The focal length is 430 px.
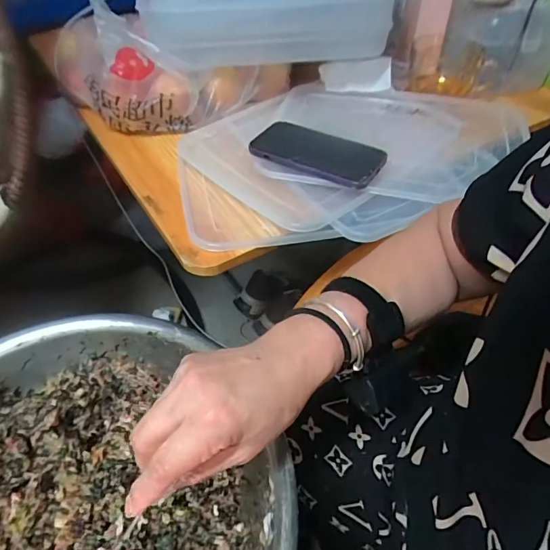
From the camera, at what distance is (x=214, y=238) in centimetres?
48.6

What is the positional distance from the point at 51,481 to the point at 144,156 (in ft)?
1.34

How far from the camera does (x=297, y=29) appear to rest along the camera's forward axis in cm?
57.3

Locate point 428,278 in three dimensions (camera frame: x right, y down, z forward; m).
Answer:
(0.130, 0.003, 0.368)

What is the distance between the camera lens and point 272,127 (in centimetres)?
58.0

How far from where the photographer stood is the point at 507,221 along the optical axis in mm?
303

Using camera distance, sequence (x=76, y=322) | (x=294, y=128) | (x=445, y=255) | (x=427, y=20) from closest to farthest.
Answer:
1. (x=445, y=255)
2. (x=76, y=322)
3. (x=294, y=128)
4. (x=427, y=20)

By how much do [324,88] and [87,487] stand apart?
0.61 m

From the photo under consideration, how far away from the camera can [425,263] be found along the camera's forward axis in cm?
37.0

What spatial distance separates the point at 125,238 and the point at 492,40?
1.22 meters

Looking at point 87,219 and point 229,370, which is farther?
point 87,219

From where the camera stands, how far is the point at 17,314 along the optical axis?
1.31 meters

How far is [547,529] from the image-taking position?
8.86 inches

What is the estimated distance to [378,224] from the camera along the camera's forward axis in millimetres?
491

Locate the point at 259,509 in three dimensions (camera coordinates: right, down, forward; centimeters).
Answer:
(-1.5, 21.5, 39.9)

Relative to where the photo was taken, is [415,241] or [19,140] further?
[19,140]

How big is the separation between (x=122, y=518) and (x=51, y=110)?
1418mm

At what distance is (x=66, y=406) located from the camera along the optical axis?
43.5 centimetres

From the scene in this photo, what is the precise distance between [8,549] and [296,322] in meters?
0.33

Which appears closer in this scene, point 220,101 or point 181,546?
point 181,546

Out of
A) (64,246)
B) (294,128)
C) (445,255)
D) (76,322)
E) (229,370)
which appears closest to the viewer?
(229,370)

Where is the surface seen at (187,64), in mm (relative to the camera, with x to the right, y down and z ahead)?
(-126, -305, 629)

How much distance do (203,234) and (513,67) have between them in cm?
56.5
